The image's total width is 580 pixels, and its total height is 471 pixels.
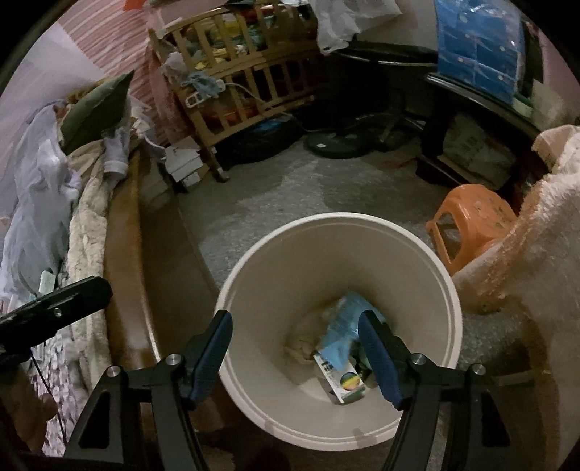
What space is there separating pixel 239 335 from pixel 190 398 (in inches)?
7.89

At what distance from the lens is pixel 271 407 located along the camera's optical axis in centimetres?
19.7

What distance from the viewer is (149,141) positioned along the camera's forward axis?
549 mm

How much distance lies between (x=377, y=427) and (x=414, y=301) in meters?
0.18

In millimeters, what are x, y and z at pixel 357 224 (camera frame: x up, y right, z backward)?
(41, 84, -275)

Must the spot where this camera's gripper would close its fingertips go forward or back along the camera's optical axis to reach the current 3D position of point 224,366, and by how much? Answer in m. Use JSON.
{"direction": "forward", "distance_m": 0.068}

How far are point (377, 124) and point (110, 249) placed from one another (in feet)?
4.01

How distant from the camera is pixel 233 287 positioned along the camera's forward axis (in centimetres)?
25.1

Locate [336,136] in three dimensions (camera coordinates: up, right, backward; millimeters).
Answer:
(597, 220, -979)

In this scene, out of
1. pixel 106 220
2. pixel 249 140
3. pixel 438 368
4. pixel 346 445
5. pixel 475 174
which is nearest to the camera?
pixel 438 368

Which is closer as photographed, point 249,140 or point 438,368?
point 438,368

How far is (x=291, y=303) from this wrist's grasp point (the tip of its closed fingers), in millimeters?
229

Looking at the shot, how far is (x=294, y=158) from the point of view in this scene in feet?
3.30

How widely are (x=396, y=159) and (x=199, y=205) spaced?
0.93 metres

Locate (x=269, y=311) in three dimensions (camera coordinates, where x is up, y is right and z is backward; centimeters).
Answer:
(-8.0, -3.2, -31.8)

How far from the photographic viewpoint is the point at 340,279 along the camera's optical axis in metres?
0.36

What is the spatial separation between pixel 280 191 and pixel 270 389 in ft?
2.56

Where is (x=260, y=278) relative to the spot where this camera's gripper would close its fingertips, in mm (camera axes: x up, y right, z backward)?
(9, -41, -154)

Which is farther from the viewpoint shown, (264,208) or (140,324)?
(264,208)

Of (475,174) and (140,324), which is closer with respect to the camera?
(140,324)

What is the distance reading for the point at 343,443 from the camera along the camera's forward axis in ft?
0.45

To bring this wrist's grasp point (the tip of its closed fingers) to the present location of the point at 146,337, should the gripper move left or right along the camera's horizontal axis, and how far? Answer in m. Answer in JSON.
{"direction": "left", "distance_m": 0.123}

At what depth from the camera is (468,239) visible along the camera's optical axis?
0.42m

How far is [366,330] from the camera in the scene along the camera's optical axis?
0.341 feet

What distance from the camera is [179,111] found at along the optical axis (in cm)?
103.8

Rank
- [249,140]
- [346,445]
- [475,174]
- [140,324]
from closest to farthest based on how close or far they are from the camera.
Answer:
1. [346,445]
2. [140,324]
3. [475,174]
4. [249,140]

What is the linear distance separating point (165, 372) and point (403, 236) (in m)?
0.27
